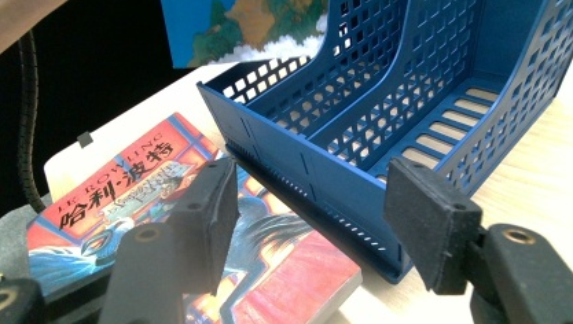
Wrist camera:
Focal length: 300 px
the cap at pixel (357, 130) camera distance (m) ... Not in view.
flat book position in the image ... (133, 181)
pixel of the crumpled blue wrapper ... No crumpled blue wrapper in this image.
